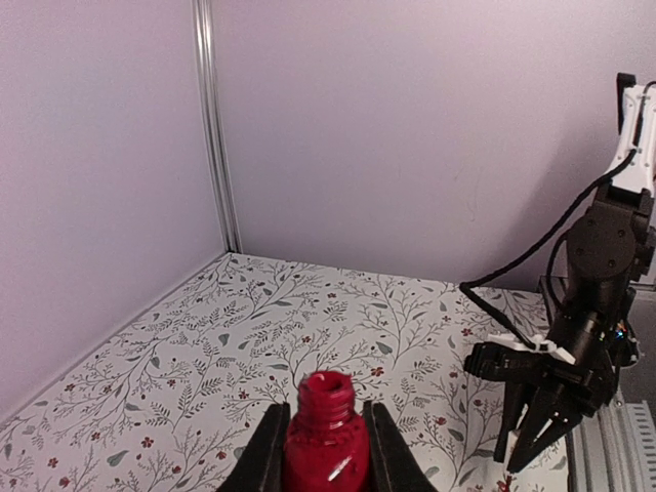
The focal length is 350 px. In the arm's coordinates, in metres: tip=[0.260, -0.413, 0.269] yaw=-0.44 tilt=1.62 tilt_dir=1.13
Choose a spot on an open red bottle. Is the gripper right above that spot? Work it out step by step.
Open red bottle: at (326, 436)
Spot straight below the gripper: below the image
Gap right in the image: about 0.001 m
Gap up in the image: about -0.022 m (measured in the arm's xy plane; from this camera angle, the point appears above the landing spot)
Image right, in the arm's axes = (cos(yaw), sin(yaw)) = (cos(-0.44), sin(-0.44)) = (0.905, -0.426)
Image up, in the arm's axes = (-sin(yaw), cos(yaw)) = (0.426, 0.905)
Move = gap right * image right + gap up * image up = 0.001 * (0.905, -0.426) + (-0.022) * (0.426, 0.905) = (-0.008, -0.020) m
New position = tip + move = (0.260, -0.413) + (-0.008, -0.020) = (0.252, -0.433) m
Length of the move = sqrt((-0.008)^2 + (-0.020)^2) = 0.022 m
Lined up (within 0.02 m)? 0.022 >= 0.02, so no
